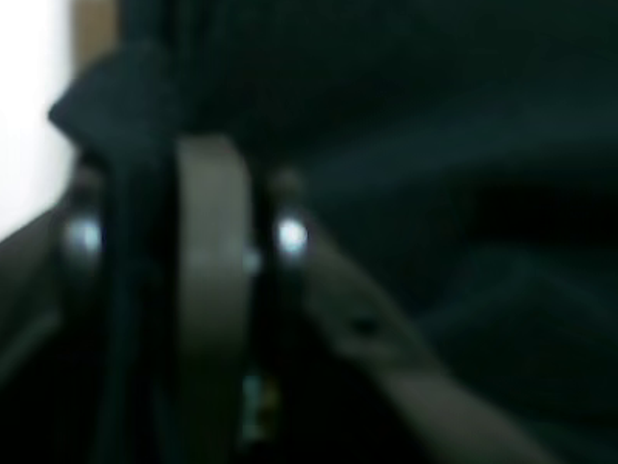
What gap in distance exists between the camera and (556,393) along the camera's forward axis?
0.169 metres

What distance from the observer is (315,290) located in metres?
0.097

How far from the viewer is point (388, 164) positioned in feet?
0.537

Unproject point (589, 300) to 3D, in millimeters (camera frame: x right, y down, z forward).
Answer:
(53, 14, 175)

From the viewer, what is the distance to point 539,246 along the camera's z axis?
17.5cm

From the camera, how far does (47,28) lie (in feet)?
0.568

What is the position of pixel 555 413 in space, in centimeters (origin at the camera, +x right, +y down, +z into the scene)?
(4.5, 3.4, 16.9)

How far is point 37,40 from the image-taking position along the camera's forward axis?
172 millimetres

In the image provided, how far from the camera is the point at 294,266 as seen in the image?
99 mm

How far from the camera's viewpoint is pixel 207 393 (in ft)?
0.339

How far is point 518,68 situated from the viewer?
0.179m
